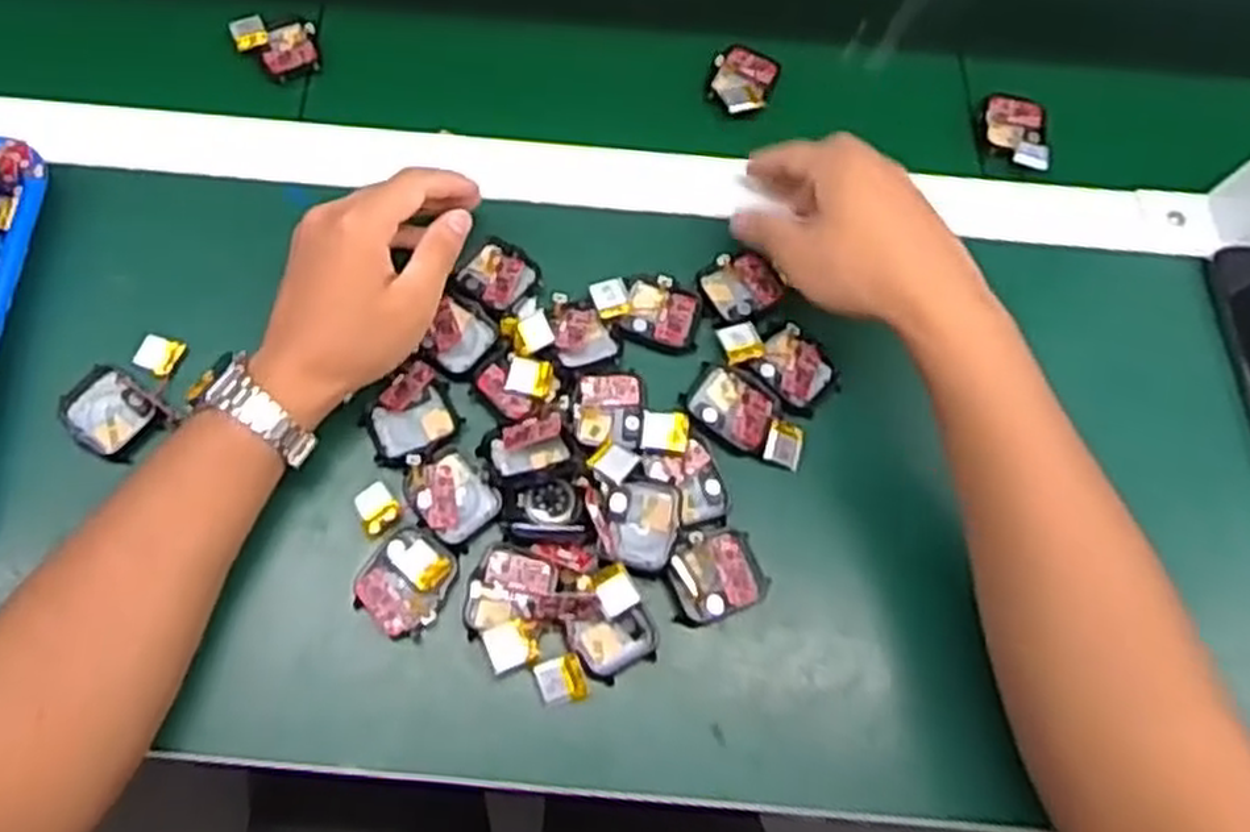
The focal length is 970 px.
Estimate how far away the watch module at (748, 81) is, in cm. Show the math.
Endpoints: (754, 50), (726, 115)
True size ~ 4.4 cm
Apparent size = sqrt((754 - 726)**2 + (115 - 50)**2) = 71 px
Distance = focal length * true size / apparent size = 970 * 4.4 / 71 = 60.1 cm
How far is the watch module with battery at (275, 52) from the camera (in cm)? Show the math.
Endpoints: (233, 47), (320, 47)
True size ~ 5.3 cm
Apparent size = 320 - 233 = 87 px
Distance = focal length * true size / apparent size = 970 * 5.3 / 87 = 59.1 cm
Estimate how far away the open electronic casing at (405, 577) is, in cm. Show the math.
Endpoints: (438, 543), (374, 623)
True size ~ 4.9 cm
Apparent size = sqrt((438 - 374)**2 + (623 - 543)**2) = 102 px
Distance = focal length * true size / apparent size = 970 * 4.9 / 102 = 46.6 cm
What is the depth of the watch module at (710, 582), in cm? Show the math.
Endpoints: (693, 531), (732, 615)
True size ~ 4.4 cm
Apparent size = sqrt((732 - 693)**2 + (615 - 531)**2) = 93 px
Distance = focal length * true size / apparent size = 970 * 4.4 / 93 = 45.9 cm
